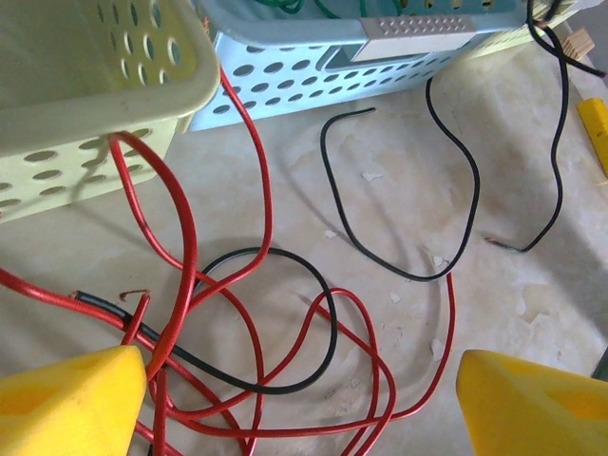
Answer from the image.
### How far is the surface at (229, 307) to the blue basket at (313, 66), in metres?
roughly 0.120 m

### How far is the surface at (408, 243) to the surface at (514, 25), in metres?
roughly 0.139 m

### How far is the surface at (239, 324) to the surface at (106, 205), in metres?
roughly 0.081 m

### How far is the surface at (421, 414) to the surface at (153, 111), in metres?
roughly 0.204 m

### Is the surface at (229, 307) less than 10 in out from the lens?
yes

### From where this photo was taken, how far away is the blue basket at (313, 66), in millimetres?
roughly 174 mm

